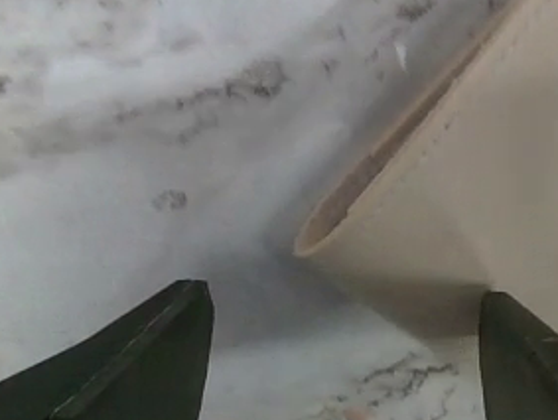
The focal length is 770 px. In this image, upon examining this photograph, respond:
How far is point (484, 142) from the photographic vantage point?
5.20 inches

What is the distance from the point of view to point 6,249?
0.148 m

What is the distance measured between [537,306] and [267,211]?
0.058 m

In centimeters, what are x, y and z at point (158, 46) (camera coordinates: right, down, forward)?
(-2.0, -2.8, 13.7)

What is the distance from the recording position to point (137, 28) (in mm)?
135

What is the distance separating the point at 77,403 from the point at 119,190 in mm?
61

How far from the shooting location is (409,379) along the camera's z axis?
0.575 ft

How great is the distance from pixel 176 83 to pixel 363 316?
6.4 cm

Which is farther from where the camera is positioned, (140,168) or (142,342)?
(140,168)

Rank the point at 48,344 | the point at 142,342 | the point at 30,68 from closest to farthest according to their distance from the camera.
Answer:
the point at 142,342 → the point at 30,68 → the point at 48,344

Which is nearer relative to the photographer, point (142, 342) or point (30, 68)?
point (142, 342)

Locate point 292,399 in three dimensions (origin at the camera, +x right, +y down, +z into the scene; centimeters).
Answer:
(0.3, 4.2, 17.3)

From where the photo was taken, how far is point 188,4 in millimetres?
135

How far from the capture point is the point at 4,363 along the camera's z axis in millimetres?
158

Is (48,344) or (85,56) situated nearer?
(85,56)

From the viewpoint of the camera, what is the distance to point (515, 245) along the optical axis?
14.3cm

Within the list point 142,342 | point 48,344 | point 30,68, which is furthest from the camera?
point 48,344

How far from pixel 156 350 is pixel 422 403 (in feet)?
0.278

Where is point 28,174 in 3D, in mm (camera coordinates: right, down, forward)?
(-44, -6, 143)

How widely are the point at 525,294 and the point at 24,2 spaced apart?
10.5cm

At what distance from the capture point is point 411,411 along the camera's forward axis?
0.589 feet

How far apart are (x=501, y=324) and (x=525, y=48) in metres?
0.046

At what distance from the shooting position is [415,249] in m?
0.141
